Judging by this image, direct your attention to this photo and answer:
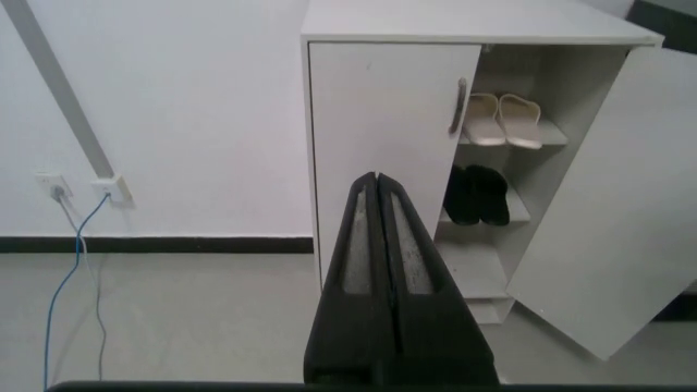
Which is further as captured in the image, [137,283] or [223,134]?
[137,283]

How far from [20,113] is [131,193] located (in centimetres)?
32.0

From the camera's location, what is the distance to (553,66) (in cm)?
79.1

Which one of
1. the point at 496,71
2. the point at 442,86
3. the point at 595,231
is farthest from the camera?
the point at 496,71

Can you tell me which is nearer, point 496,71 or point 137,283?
point 496,71

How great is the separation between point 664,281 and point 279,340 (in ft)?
3.025

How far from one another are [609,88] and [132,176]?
117.0 cm

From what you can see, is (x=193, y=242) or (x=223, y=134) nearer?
(x=223, y=134)

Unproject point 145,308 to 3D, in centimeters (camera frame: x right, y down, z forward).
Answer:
(-62.6, 33.6, 110.4)

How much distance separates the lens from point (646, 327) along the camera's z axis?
1.098m

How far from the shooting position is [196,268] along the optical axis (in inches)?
47.66

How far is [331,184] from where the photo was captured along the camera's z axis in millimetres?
686

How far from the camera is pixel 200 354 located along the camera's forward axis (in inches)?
39.65

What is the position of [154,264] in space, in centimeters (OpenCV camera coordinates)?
(-66.1, 21.8, 122.0)

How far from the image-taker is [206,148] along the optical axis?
3.236 feet

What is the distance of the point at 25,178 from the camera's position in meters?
1.041

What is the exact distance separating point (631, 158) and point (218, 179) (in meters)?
0.981

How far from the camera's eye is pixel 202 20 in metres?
0.774

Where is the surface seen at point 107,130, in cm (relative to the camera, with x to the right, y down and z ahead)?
(-63.5, -18.6, 94.1)

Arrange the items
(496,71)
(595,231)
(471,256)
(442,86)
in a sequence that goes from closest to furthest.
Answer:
(442,86)
(595,231)
(496,71)
(471,256)

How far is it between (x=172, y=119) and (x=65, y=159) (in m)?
0.360

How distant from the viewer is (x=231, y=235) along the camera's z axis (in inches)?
47.61

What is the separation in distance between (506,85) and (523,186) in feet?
0.853
